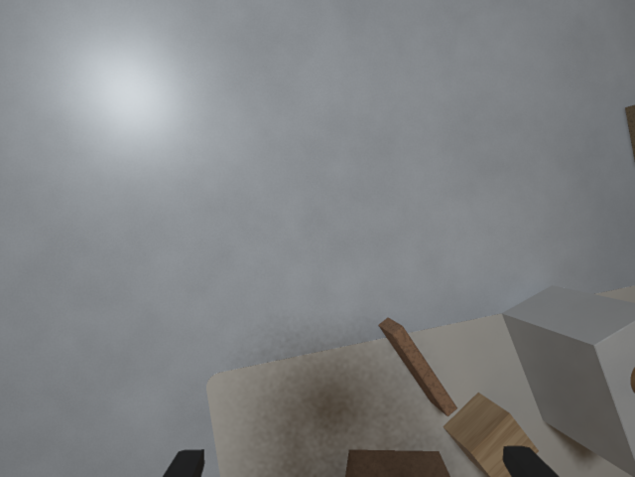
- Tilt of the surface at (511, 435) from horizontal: 0 deg
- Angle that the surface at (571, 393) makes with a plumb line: 0 deg
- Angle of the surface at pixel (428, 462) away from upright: 24 deg
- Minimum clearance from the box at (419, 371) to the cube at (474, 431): 20 millimeters
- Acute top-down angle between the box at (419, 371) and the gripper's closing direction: 55 deg
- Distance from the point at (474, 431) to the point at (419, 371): 57 millimeters
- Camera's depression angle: 76 deg
